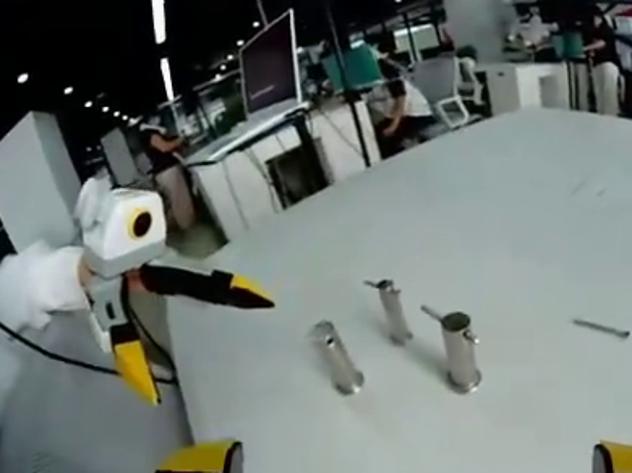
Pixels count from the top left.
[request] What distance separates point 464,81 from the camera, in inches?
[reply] Roughly 121.7 inches from the viewpoint.
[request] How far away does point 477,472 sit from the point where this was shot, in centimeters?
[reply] I'd say 15.7 centimeters.
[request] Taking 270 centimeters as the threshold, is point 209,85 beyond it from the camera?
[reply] Yes
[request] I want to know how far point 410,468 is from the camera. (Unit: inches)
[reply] It's about 7.0 inches away.
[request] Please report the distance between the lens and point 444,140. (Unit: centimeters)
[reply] Depth: 78.6 centimeters.
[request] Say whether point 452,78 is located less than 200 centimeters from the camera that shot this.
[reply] No
